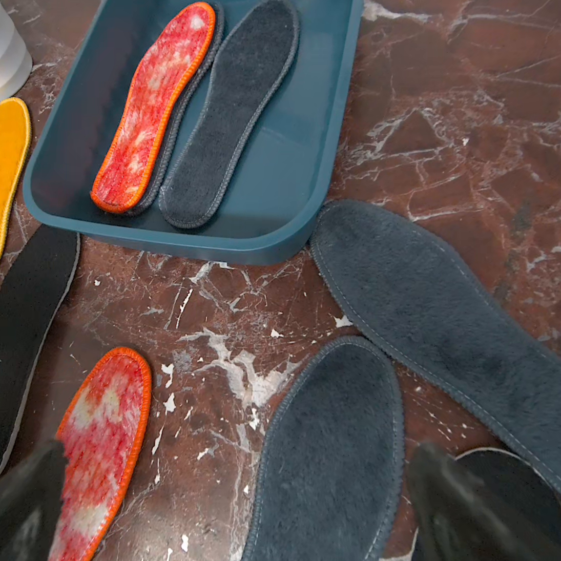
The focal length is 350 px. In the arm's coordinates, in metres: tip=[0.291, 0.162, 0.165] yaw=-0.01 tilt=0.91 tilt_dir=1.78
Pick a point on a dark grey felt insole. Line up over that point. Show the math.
Dark grey felt insole: pixel (332, 455)
Going straight down, the gripper lands at: (299, 438)
Gap right in the image ≈ 0.020 m
Gap up in the image ≈ -0.009 m
Image right, in the arm's axes = (cos(yaw), sin(yaw)) = (cos(-0.01), sin(-0.01)) = (1.000, -0.010)
Image up, in the arm's axes = (-sin(yaw), cos(yaw)) = (0.010, 1.000)
Move = gap right × image right + gap up × image up = 0.020 × (1.000, -0.010) + (-0.009) × (0.010, 1.000) = (0.020, -0.009) m
Target = tip + move = (0.291, 0.162) + (0.020, -0.009) = (0.311, 0.153) m
Length of the move = √(0.020² + (-0.009)²) = 0.022 m
Lined up already (within 0.02 m)? 0.022 ≥ 0.02, so no
